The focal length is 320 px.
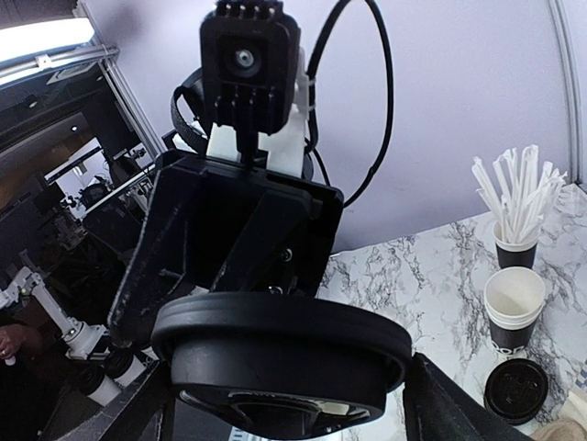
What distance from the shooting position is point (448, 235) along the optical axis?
66.6cm

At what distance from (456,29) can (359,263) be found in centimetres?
56.9

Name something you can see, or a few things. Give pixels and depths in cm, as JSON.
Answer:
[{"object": "round black lid", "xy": [280, 354], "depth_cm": 6.8}]

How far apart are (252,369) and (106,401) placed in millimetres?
769

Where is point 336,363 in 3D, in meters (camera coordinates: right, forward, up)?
(0.012, 0.070, -0.034)

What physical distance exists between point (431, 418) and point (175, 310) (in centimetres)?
7.1

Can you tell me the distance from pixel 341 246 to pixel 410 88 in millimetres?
450

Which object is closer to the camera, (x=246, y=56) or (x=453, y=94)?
(x=246, y=56)

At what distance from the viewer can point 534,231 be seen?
0.39m

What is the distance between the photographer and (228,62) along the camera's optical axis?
0.355 ft

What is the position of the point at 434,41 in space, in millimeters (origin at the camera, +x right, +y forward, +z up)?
(301, 527, 359)

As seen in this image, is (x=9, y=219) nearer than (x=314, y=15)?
No

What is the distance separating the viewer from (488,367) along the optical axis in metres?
0.38

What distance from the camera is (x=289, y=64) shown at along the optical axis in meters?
0.10

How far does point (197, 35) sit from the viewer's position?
2.008ft

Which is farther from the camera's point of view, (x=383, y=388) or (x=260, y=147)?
(x=260, y=147)

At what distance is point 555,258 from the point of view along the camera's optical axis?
45.1cm

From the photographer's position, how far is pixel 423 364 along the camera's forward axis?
0.08 metres
